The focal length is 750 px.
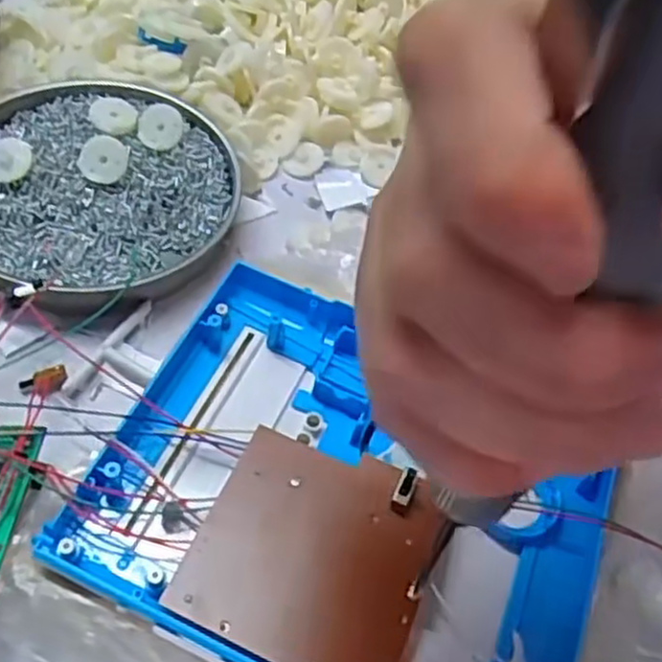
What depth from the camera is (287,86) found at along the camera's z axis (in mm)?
406

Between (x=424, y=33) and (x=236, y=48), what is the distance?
1.066 feet

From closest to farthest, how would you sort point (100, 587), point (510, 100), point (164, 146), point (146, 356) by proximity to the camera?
point (510, 100), point (100, 587), point (146, 356), point (164, 146)

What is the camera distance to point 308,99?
1.339ft

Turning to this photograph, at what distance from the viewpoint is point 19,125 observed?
1.228ft

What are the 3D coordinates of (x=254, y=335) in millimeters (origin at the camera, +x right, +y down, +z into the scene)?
(-30, 2, 299)

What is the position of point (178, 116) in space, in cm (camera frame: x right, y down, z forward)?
(-7.7, -10.9, 37.6)

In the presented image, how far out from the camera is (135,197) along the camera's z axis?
367 millimetres

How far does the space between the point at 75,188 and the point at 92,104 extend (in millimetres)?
48

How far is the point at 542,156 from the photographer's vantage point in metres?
0.100

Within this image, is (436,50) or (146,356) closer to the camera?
(436,50)

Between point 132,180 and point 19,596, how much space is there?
0.207m

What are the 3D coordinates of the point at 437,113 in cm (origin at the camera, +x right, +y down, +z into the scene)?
(1.5, -3.1, 10.5)

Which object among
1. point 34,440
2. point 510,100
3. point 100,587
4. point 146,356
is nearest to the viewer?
point 510,100

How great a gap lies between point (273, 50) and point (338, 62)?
38 millimetres

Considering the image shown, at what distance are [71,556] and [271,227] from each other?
0.642ft

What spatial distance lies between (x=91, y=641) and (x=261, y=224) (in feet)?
0.698

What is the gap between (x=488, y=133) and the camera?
3.97 inches

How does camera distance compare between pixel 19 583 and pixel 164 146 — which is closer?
pixel 19 583

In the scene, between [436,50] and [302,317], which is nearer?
[436,50]

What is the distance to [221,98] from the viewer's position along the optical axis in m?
0.398

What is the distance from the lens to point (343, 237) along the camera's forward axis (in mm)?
363

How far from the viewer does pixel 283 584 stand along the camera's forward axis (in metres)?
0.241
